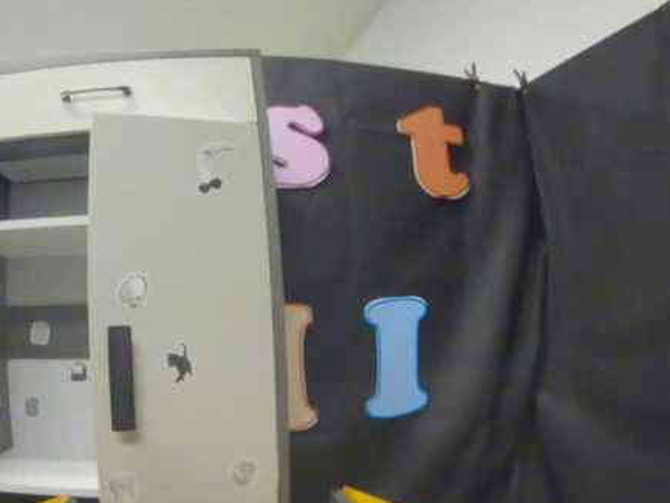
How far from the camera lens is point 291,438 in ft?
3.409

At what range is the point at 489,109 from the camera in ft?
4.611

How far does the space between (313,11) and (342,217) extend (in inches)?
77.43

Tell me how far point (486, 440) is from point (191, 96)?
114.0 centimetres

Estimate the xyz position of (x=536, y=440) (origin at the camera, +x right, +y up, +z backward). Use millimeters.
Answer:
(591, -556, -1215)

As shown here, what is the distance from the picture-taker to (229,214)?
692mm

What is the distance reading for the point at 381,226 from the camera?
47.06 inches

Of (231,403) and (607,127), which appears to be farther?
(607,127)

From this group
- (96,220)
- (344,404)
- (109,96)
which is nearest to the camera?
(96,220)

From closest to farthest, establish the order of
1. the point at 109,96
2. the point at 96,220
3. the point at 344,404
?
the point at 96,220 → the point at 109,96 → the point at 344,404

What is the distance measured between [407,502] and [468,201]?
87.9cm

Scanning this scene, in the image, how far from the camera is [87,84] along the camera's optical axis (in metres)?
0.708

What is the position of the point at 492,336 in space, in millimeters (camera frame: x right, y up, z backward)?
(414, -233, -1219)

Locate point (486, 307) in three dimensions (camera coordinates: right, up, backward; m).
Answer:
(0.397, -0.151, -1.238)

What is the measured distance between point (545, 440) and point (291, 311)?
0.808 m

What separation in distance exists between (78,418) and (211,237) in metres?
0.549

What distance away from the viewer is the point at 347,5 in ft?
8.178

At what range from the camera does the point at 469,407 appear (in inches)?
46.48

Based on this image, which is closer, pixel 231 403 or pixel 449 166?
pixel 231 403

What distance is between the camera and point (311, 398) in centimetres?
106.8

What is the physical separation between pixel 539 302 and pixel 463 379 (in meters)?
0.329

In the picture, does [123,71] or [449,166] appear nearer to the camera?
[123,71]

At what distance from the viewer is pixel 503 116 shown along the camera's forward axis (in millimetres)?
1419
